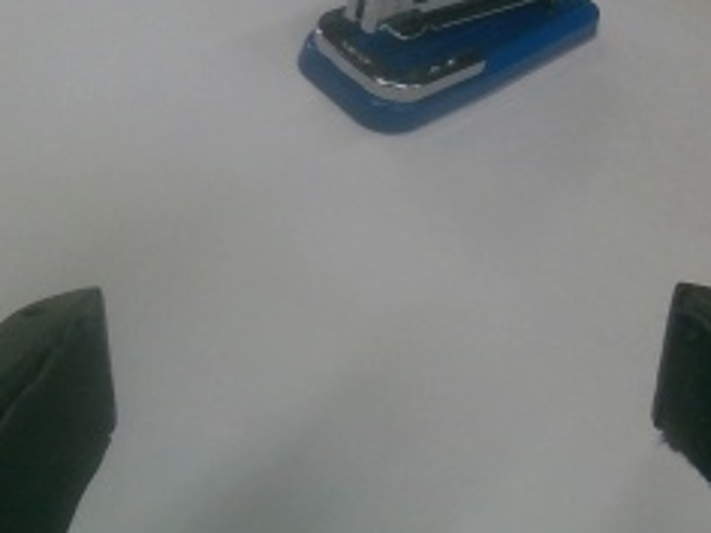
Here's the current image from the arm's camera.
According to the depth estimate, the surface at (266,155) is 21.9 cm from the camera.
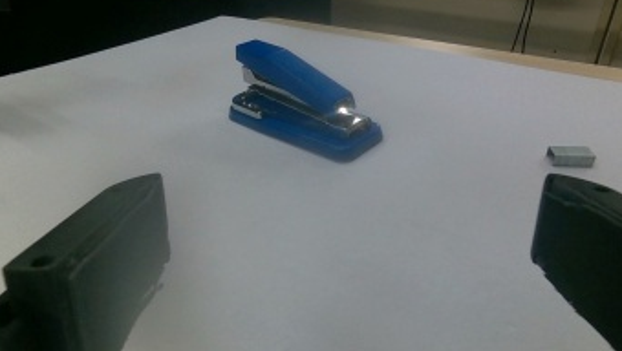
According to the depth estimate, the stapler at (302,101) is 29.3 cm from the camera.
